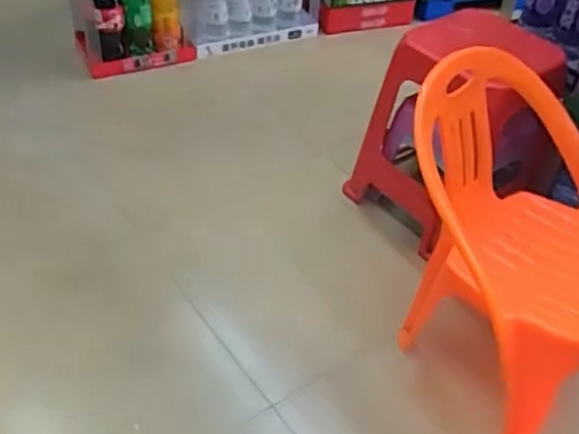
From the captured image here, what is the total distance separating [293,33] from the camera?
219.9 centimetres

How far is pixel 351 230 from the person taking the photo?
68.18 inches

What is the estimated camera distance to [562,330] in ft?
3.69

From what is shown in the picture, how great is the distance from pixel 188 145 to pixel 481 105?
810 mm

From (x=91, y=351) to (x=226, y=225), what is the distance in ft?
1.95

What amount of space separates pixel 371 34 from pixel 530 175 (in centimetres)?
95.1

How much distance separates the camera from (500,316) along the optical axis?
1158 millimetres

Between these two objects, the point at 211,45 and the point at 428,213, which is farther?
the point at 211,45

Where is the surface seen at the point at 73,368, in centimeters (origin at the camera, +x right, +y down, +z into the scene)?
(-44.5, 31.2, 135.2)

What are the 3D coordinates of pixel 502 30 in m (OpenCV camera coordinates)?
(0.506, -0.443, 1.593)

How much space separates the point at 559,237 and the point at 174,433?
837 mm

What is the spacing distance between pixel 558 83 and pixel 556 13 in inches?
7.01

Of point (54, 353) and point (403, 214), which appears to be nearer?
point (54, 353)

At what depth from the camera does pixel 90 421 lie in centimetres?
127.7

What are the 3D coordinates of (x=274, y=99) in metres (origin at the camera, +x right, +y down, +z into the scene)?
(-0.037, -0.288, 1.623)

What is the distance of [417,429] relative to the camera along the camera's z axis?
127.2 cm

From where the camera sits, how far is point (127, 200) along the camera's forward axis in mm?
1742

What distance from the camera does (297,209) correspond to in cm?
174.9

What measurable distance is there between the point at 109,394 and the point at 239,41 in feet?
4.12

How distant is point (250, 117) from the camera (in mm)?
1663

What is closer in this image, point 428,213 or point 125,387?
point 125,387

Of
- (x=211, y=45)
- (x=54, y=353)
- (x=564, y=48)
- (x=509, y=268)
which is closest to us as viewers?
(x=509, y=268)

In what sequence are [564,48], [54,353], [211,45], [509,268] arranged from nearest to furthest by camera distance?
[509,268] < [54,353] < [564,48] < [211,45]
